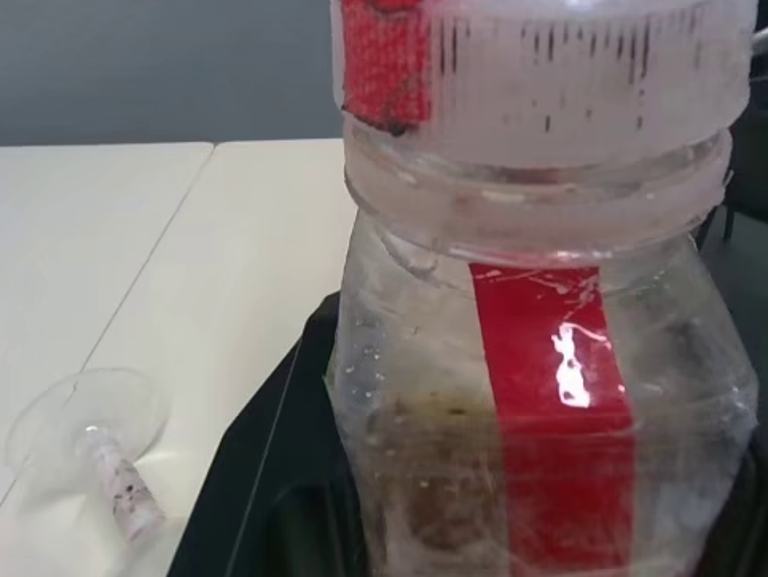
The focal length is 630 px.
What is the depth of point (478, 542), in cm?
6.2
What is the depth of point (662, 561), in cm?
6.3
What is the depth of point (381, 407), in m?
0.060
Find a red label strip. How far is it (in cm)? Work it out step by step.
Location: (563, 408)
Opposite edges: (502, 446), (632, 431)
Span in pixels = √((632 - 502)² + (446 - 431)²) = 131 px
Actual span ≈ 1.2 cm
Depth = focal length × actual span / span in pixels = 630 × 1.2 / 131 = 5.8 cm
